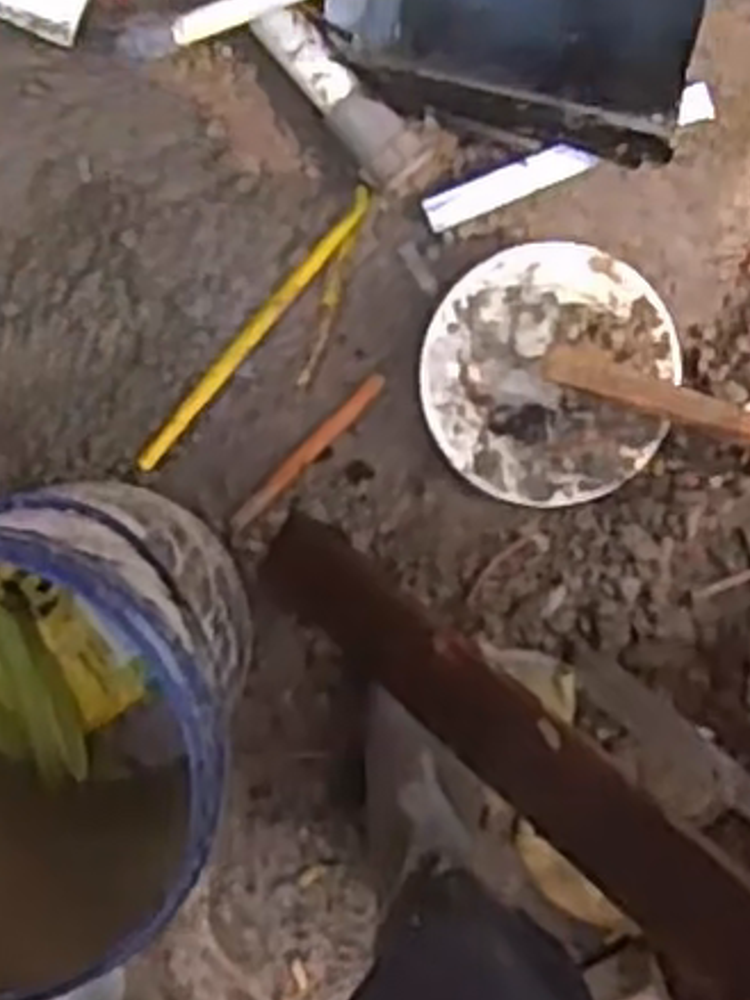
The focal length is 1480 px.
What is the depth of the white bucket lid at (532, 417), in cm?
130.7
